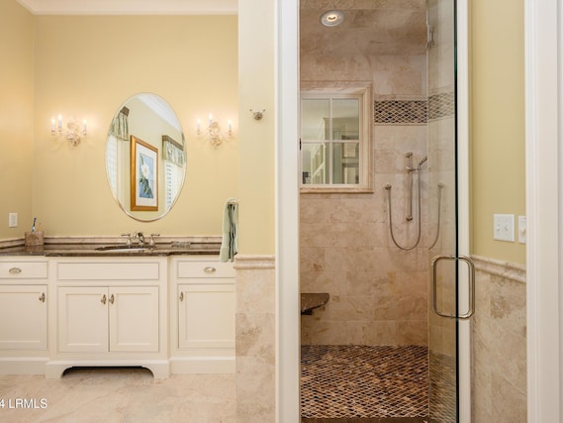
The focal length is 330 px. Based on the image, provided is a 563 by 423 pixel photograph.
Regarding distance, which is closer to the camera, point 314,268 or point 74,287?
point 74,287

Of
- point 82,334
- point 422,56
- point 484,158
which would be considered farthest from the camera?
point 422,56

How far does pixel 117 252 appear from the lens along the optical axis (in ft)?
8.29

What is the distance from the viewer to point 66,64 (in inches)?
119

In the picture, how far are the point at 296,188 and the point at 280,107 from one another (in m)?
0.35

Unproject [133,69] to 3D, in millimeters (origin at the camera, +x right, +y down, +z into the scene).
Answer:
(-1333, -1272, 3013)

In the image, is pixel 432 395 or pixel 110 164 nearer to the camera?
pixel 432 395

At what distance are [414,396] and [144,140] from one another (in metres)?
2.95

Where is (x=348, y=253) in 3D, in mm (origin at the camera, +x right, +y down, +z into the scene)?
(611, 377, 3013)

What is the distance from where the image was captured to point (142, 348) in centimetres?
247

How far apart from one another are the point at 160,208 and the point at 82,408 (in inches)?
61.9

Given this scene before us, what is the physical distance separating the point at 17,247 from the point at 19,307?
603 mm

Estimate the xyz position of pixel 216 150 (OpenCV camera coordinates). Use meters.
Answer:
(-0.59, -0.56, 3.03)

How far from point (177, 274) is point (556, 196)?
2269 millimetres

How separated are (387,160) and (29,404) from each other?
3.19 metres

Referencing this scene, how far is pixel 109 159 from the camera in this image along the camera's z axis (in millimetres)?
3025

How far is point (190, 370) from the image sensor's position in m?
2.50

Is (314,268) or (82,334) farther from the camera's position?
(314,268)

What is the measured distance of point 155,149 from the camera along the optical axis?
3.04 metres

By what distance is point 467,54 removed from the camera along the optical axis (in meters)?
1.41

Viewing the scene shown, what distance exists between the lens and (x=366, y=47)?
9.39ft

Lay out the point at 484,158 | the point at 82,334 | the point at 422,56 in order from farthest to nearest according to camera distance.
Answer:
the point at 422,56, the point at 82,334, the point at 484,158

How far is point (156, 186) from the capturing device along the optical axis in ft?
9.96
